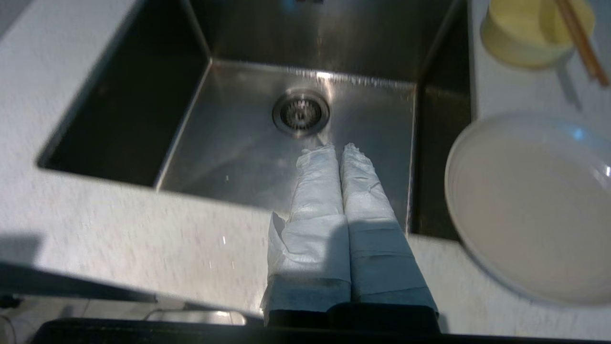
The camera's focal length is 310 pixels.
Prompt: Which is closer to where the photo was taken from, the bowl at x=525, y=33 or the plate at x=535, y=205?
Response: the plate

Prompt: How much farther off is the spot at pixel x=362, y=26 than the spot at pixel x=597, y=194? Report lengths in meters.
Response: about 0.265 meters

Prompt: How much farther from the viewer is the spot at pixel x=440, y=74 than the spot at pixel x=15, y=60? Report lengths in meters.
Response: about 0.113 meters

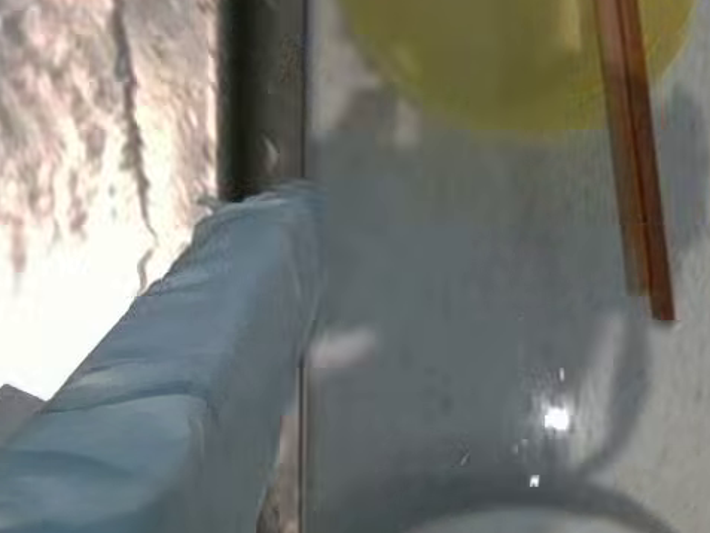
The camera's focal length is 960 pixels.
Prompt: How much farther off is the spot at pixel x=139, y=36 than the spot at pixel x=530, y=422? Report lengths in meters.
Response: about 0.200 meters

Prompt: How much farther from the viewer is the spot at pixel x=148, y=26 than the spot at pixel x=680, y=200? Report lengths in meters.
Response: about 0.191 meters

